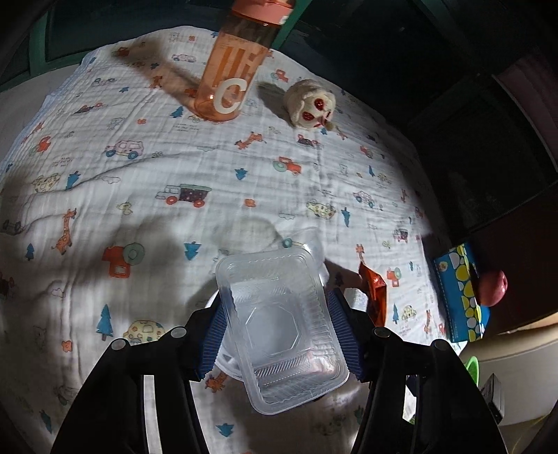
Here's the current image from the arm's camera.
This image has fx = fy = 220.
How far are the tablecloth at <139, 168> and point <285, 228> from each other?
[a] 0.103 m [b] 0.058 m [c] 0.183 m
[c] 0.183 m

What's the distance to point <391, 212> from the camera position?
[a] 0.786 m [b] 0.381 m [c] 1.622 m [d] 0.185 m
[b] 0.381 m

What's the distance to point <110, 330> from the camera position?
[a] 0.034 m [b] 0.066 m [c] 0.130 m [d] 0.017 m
[c] 0.130 m

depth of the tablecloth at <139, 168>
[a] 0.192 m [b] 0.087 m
[a] 0.192 m

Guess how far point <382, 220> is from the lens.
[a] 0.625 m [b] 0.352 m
[b] 0.352 m

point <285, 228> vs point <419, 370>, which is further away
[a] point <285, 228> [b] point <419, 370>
[a] point <285, 228>

